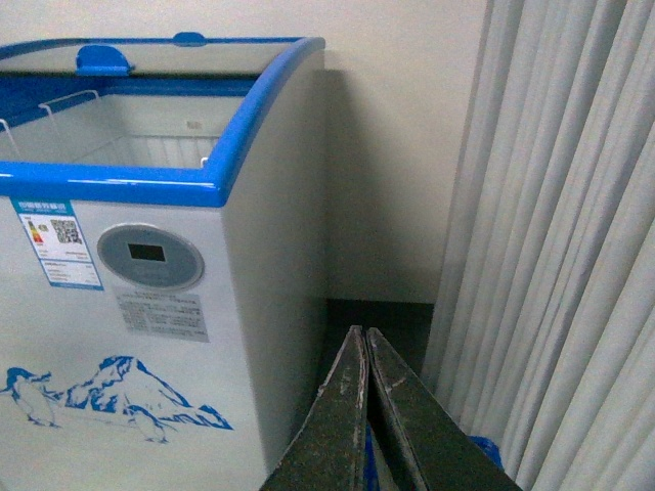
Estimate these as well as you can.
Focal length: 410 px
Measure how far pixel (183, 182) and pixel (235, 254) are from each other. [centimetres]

Approximately 9.5 cm.

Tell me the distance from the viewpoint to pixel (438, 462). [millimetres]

Approximately 61 mm.

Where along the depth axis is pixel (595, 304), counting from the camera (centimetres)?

Approximately 45.2 cm.

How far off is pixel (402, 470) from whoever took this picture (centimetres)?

Approximately 6.4 cm.

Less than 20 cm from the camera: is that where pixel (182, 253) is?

Nope.

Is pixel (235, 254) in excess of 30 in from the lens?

Nope.

